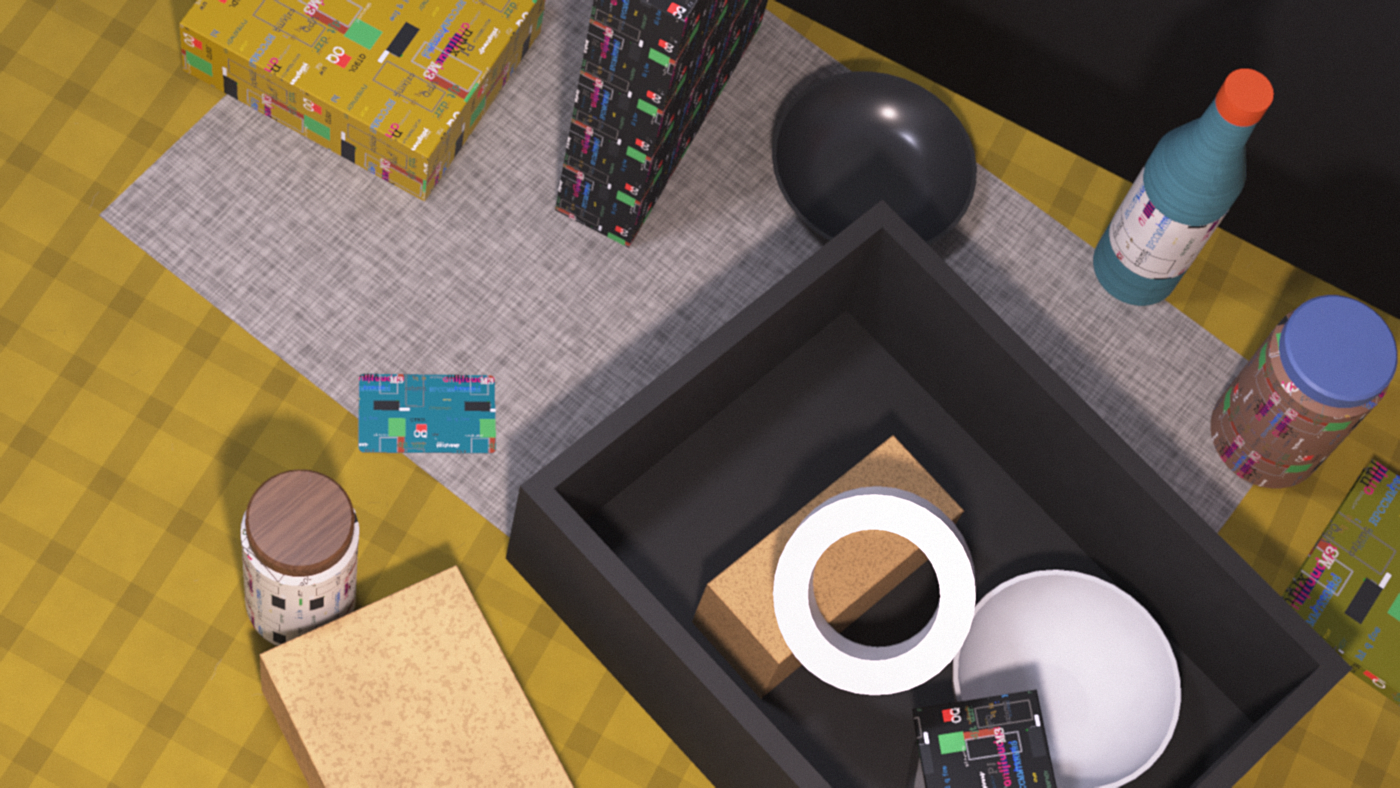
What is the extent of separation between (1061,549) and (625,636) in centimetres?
31.1

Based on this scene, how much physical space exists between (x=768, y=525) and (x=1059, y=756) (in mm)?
230

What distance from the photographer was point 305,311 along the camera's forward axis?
1.635 metres

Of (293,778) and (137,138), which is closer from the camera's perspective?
(293,778)

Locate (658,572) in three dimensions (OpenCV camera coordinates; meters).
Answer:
(-0.026, 0.111, 1.593)

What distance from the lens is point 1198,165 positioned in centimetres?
157.7

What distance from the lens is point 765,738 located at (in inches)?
56.51

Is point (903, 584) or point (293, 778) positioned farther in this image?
point (903, 584)

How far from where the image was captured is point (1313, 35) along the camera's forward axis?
1.965 meters

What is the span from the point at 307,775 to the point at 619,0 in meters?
0.484

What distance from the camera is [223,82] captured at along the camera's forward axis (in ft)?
5.511

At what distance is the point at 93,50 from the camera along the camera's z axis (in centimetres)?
169.2

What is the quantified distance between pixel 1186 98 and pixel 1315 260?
0.207 meters

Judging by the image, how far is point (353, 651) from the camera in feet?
4.846

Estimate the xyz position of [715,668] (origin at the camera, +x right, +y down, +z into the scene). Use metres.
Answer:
(0.009, 0.155, 1.448)

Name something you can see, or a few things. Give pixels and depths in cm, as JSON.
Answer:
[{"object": "bowl", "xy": [1076, 672], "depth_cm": 159.9}]

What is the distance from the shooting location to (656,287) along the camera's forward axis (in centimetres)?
167.8

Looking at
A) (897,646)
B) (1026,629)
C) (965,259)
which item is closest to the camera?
(897,646)
